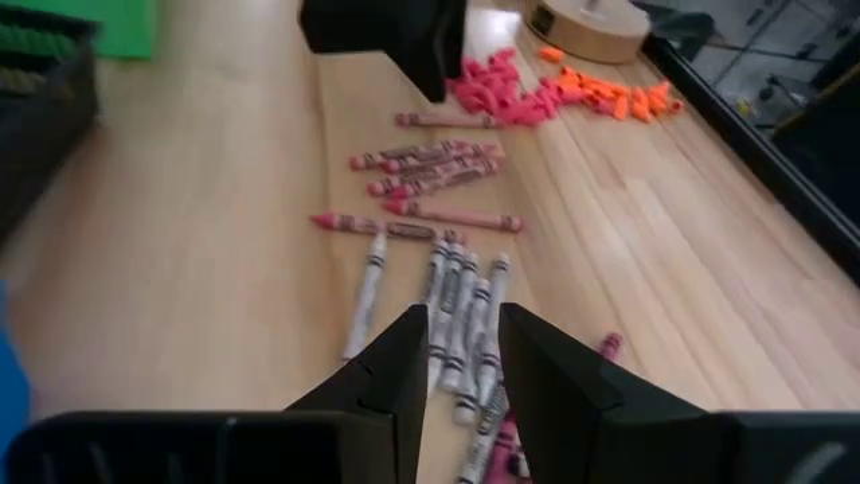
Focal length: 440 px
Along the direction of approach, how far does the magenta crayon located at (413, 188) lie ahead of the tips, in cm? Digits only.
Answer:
18.2
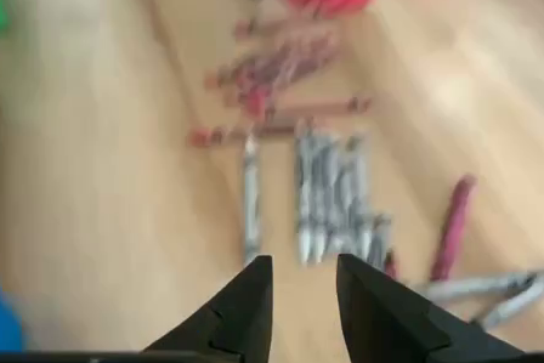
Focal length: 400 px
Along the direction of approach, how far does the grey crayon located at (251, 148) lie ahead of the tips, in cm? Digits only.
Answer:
16.0
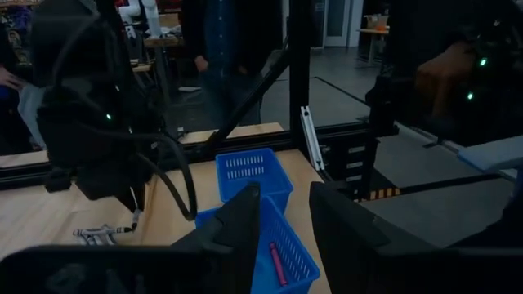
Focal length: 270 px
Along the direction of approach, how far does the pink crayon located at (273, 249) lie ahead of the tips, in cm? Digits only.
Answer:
20.3
